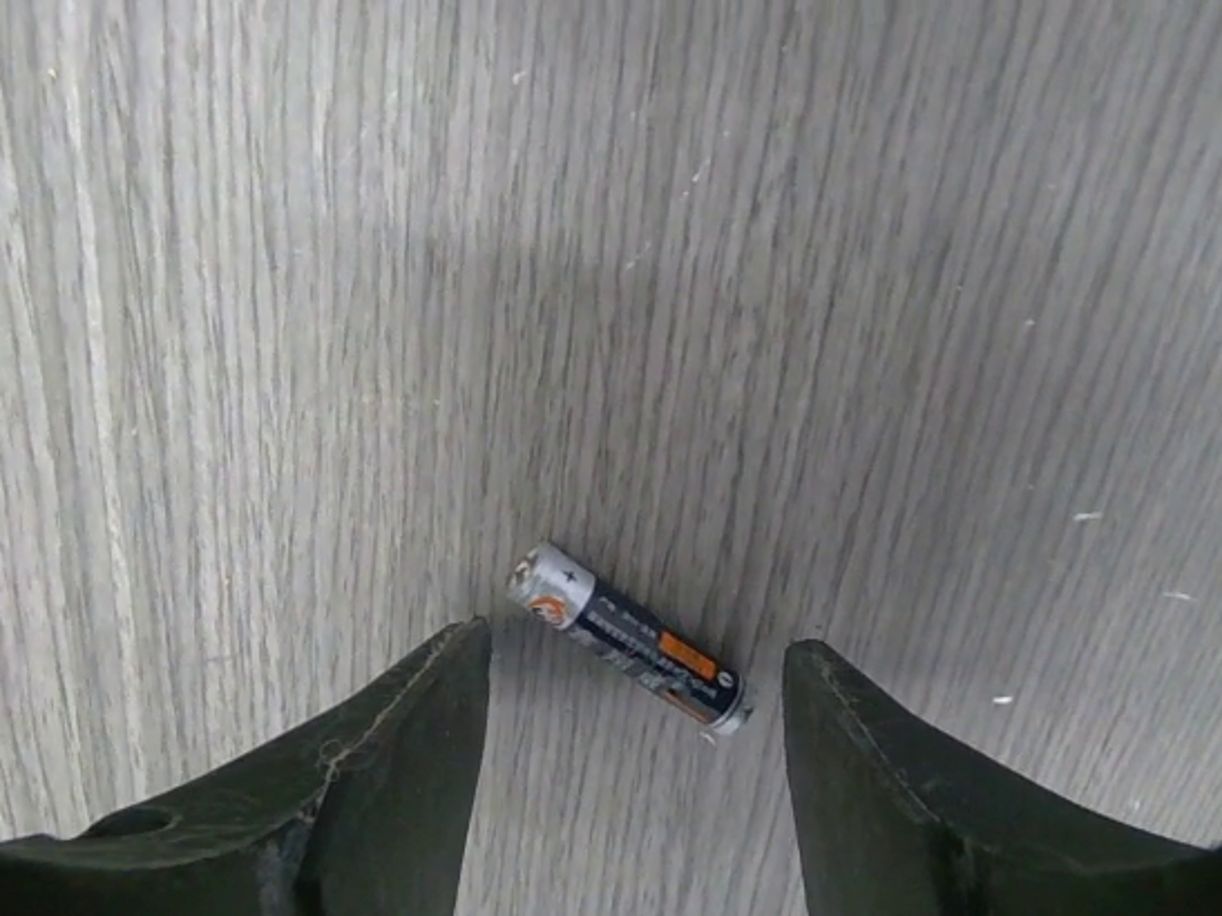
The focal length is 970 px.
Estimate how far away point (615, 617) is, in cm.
14.7
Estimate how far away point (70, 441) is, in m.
0.137
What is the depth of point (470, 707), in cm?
13.5
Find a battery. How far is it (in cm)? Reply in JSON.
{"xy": [557, 586], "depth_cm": 14.7}
